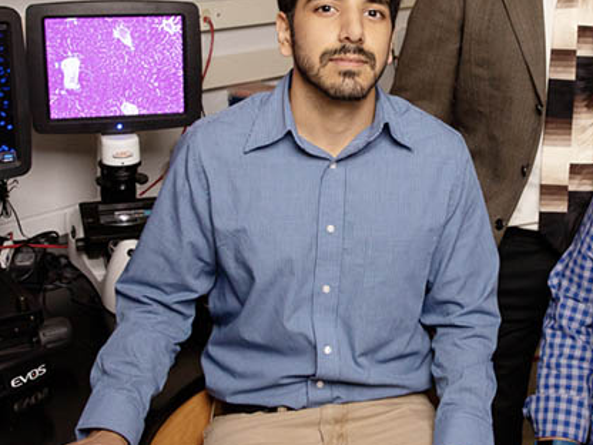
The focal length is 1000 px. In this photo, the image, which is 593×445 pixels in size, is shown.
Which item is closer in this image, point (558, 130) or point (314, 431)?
point (314, 431)

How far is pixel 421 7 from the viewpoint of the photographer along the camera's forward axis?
78.5 inches

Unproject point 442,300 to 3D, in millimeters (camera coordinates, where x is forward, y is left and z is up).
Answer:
(1675, -248, -132)

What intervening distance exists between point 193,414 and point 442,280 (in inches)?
18.8

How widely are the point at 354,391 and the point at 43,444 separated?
1.59 ft

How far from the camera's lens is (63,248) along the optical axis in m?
2.24

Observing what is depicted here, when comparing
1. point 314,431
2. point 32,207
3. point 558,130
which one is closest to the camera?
point 314,431

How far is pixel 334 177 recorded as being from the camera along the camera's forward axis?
5.32 ft

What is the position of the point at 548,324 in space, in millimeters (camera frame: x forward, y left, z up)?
(1715, -442, -180)

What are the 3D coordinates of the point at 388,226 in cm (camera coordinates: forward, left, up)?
(162, -15, -1)

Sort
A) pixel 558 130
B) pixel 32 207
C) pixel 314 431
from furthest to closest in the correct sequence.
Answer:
pixel 32 207
pixel 558 130
pixel 314 431

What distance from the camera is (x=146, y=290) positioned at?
166cm

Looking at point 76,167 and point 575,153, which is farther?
point 76,167

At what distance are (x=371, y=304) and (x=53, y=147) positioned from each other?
3.23 feet

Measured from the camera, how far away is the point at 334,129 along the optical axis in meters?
1.64

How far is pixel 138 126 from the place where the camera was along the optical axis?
2.12 meters

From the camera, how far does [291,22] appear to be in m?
1.66

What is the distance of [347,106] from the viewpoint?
1632mm

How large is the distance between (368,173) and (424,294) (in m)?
0.23

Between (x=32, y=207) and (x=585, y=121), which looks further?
(x=32, y=207)

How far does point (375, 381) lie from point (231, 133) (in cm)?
47

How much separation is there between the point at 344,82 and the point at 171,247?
1.26 ft

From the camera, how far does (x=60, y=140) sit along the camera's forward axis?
7.56ft
